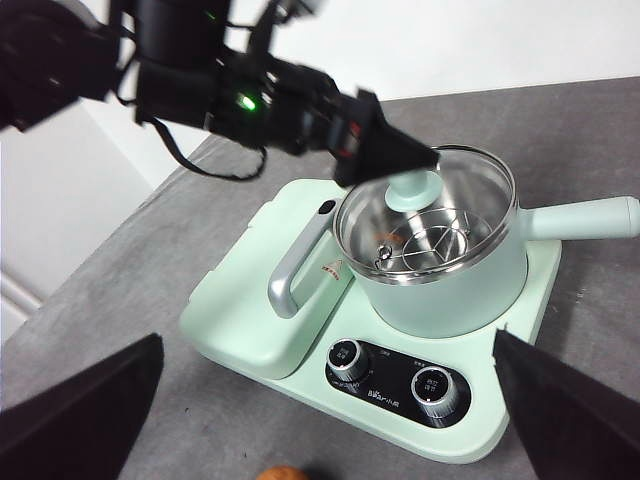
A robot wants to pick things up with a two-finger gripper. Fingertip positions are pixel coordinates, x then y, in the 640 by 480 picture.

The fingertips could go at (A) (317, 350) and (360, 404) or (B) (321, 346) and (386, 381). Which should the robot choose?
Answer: B

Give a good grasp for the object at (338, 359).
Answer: [[331, 338], [374, 391]]

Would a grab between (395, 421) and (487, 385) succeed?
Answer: Yes

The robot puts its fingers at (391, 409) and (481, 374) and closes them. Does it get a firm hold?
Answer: Yes

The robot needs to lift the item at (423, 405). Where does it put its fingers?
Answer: [[400, 407], [474, 381]]

